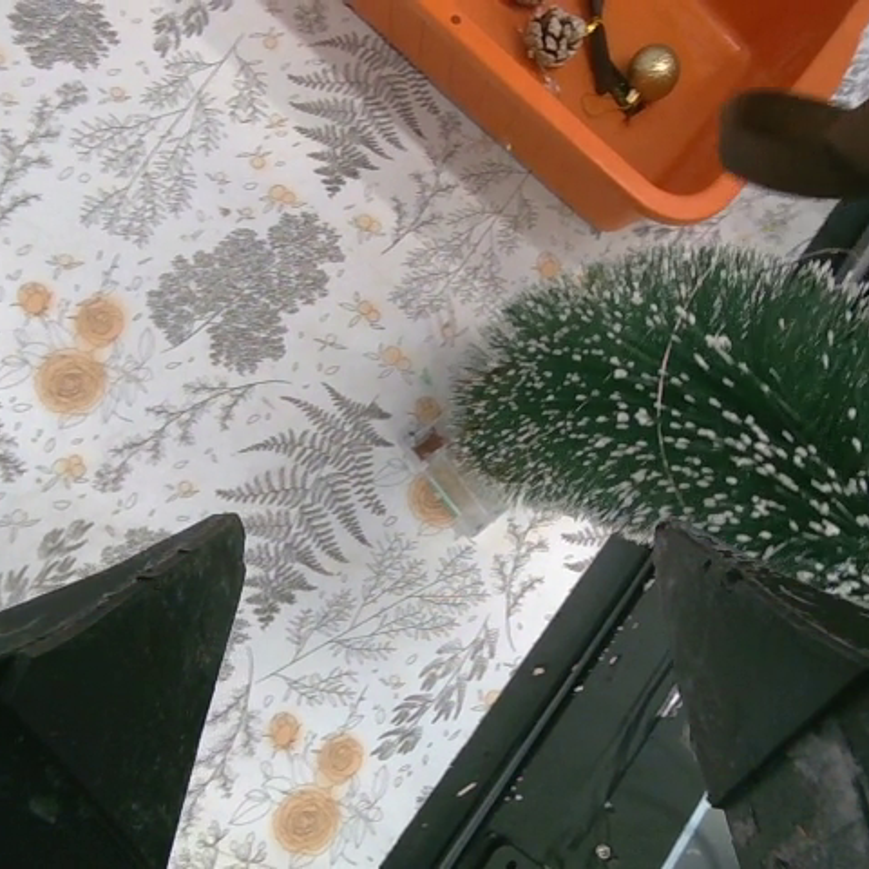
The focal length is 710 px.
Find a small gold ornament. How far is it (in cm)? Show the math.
Position in the image: (654, 73)
Endpoints: (636, 54), (671, 89)
Size in pixels = √((671 - 636)² + (89 - 54)²) = 49 px
Actual size ≈ 3.5 cm
Depth = focal length × actual size / size in pixels = 710 × 3.5 / 49 = 50.7 cm
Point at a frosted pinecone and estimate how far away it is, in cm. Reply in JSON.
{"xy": [553, 37], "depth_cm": 49.1}
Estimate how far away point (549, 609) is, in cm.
48.0
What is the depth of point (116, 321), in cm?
43.6
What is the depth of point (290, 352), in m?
0.46
